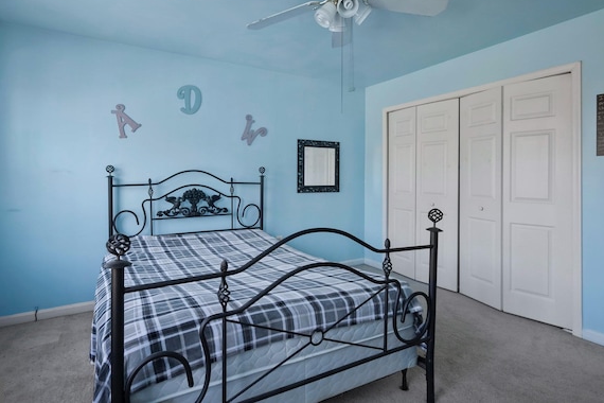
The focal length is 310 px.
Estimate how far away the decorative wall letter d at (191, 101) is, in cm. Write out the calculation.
Endpoints: (189, 84), (189, 114)
Physical span ≈ 30.8 cm
Span in the image = 114 − 84 = 30 px
Depth = focal length × physical span ÷ span in the image = 310 × 30.8 ÷ 30 = 318.3 cm
